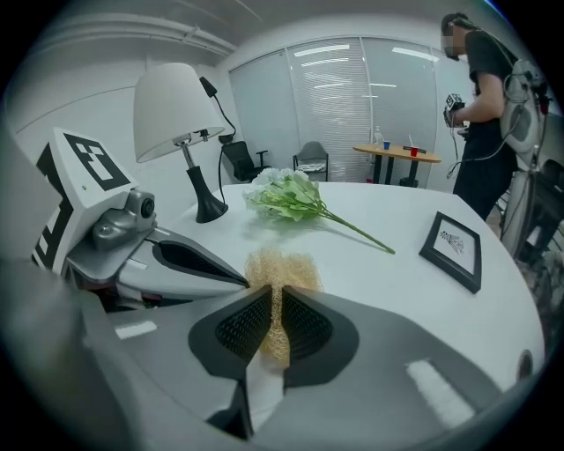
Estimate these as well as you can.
Input: Can you tell how far the sponge is from the camera? Reply in plain English.
Output: From the look of it, the sponge is 11.5 centimeters from the camera.
Input: distance camera the point at (355, 140)
Reply in plain English.
Output: The point at (355, 140) appears at a camera distance of 156.9 centimeters.
